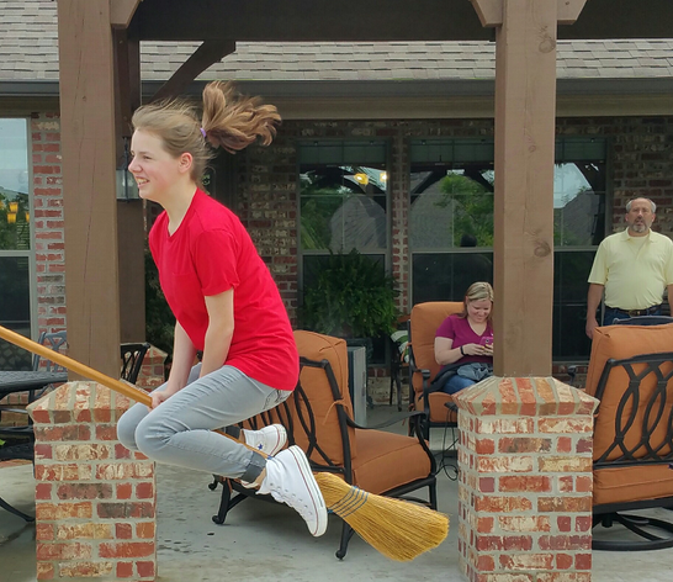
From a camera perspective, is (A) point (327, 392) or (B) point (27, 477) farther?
(B) point (27, 477)

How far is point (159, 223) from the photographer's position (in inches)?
107

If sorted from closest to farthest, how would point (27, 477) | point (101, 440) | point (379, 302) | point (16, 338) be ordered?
point (16, 338), point (101, 440), point (27, 477), point (379, 302)

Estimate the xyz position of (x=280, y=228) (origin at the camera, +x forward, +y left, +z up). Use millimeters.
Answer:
(8531, 568, 629)

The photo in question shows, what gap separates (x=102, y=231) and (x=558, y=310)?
6.03 meters

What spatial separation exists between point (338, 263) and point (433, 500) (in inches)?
155

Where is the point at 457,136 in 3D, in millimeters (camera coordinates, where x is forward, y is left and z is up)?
(8584, -1232, 1569)

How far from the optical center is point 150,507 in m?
3.57

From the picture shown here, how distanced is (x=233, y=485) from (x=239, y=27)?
3.18 metres

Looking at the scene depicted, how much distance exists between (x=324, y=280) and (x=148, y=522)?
4804 mm

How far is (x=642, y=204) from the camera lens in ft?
18.7

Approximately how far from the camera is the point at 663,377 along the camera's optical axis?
3.93 metres

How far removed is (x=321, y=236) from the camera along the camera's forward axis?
8619 mm

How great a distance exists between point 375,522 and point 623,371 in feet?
5.17

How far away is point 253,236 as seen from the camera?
8.56 m

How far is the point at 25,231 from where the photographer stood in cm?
758

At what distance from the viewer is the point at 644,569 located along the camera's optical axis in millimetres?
3880

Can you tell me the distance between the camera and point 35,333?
7502 millimetres

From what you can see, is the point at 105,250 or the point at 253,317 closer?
the point at 253,317

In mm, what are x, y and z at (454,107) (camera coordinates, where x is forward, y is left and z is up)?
(7450, -1036, 1610)

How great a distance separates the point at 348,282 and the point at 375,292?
0.28 meters

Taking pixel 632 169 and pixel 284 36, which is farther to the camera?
pixel 632 169

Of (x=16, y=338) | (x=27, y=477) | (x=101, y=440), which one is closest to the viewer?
(x=16, y=338)
